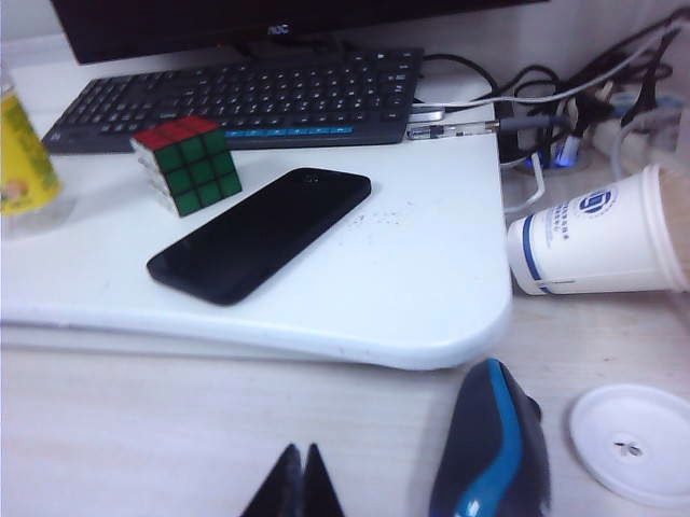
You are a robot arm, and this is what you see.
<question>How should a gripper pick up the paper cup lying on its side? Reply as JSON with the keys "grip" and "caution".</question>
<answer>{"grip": "close gently around the sides of the cup", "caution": "squeezing too hard could crush the paper"}</answer>
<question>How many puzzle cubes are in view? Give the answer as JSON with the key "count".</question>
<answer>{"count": 1}</answer>
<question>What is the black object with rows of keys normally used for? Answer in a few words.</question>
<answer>Typing on a computer</answer>
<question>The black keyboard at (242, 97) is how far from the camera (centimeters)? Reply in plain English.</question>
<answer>It's about 53.2 cm away.</answer>
